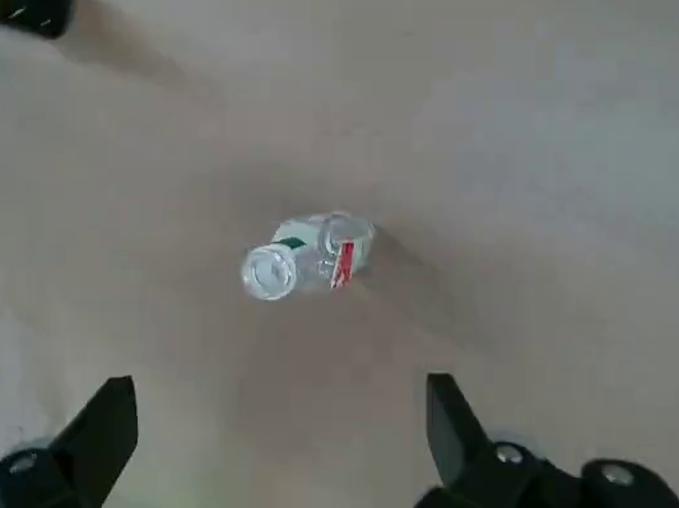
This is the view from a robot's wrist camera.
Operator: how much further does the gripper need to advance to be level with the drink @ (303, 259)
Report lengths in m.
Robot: Approx. 0.240 m.
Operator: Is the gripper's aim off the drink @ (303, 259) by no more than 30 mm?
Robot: yep
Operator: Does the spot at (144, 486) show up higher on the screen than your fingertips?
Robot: Nope.
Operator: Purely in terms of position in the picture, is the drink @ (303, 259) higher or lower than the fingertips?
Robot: Higher.
